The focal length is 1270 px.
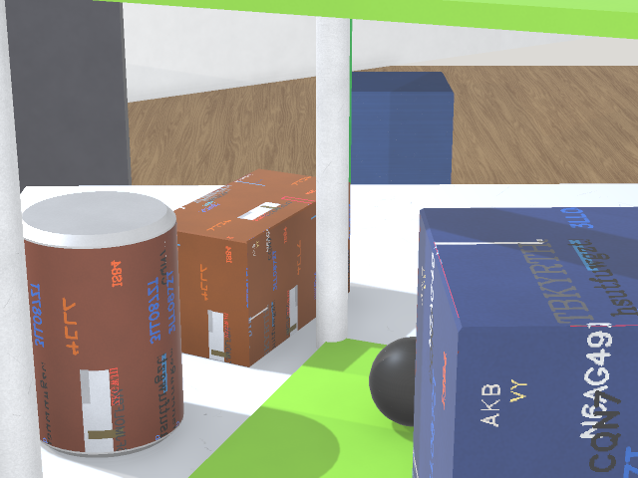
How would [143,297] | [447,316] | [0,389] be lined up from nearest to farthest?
[447,316] → [0,389] → [143,297]

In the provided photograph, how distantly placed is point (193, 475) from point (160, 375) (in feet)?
0.173

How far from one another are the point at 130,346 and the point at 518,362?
14.40 inches

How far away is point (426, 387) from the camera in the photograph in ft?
0.949

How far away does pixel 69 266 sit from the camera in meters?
0.561

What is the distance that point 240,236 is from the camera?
674 millimetres

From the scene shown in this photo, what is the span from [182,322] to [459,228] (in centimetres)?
43.1

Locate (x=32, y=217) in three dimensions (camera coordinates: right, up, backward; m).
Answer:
(-0.131, 0.010, -0.583)

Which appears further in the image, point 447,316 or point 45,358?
point 45,358

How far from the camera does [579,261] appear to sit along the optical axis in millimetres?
266

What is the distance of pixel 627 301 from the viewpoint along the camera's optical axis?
0.803 ft

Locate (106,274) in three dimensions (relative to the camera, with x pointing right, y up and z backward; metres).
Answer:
(-0.094, -0.016, -0.563)

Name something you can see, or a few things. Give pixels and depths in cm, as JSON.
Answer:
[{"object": "can", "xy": [105, 322], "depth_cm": 57.0}, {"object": "box", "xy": [248, 266], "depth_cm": 67.1}]

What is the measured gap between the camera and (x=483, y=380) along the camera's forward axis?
23.6 centimetres

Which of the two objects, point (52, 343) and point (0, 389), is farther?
point (52, 343)

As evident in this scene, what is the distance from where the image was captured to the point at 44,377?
1.925 feet

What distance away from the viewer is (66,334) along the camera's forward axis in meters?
0.573

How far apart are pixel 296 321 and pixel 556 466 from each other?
1.619 ft
